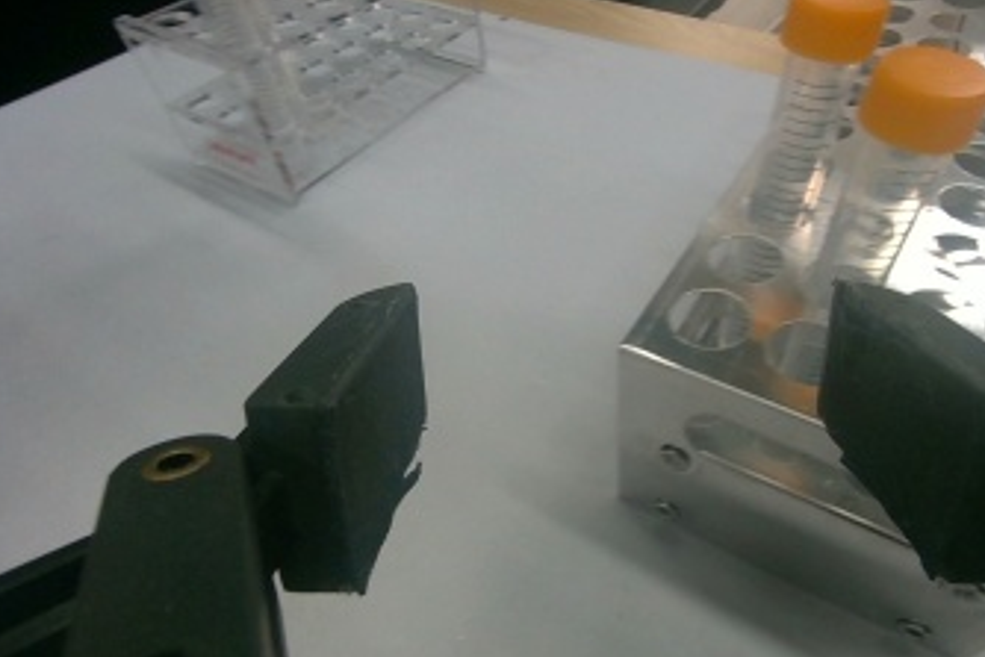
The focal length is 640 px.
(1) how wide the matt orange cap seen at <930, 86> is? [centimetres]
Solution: About 2.0 centimetres across.
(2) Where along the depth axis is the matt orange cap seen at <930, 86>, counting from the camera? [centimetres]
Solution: Roughly 11.0 centimetres from the viewpoint.
